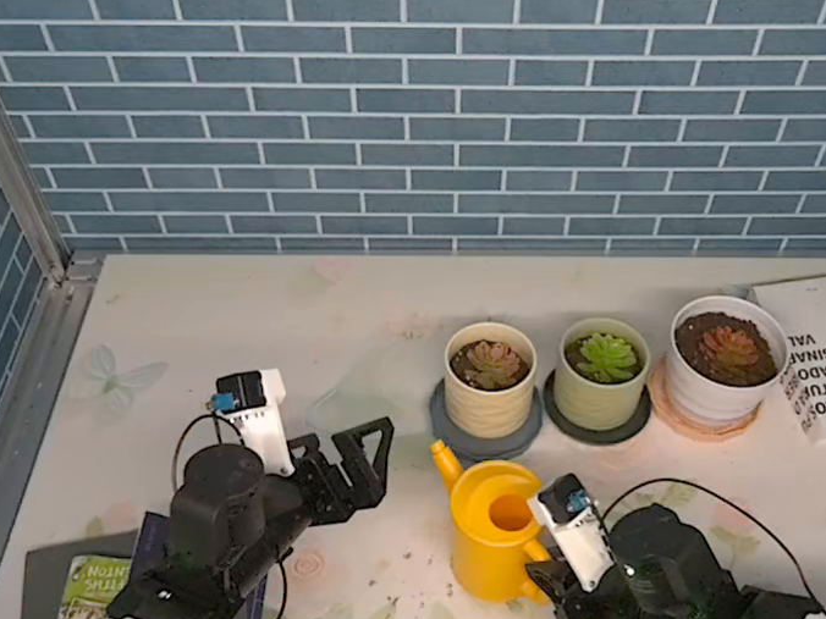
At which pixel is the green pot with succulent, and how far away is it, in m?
(603, 363), 1.019 m
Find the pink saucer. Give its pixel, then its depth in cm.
(679, 424), 104.8 cm
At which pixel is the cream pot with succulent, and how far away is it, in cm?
(488, 368), 101.0 cm
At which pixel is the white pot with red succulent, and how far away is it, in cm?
(727, 358), 99.9 cm
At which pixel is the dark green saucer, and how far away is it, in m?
(552, 413), 1.053 m
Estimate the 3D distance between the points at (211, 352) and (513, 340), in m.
0.367
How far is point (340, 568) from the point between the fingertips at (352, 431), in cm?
19.3
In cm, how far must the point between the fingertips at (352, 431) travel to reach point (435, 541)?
19.6
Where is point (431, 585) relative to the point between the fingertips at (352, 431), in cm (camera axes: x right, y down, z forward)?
7.2, 17.1, 10.0
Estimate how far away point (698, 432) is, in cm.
103.9
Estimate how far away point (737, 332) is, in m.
1.018
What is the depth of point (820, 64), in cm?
105.5
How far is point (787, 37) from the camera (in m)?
1.012
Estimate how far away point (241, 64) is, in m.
1.038
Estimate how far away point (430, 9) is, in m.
0.988
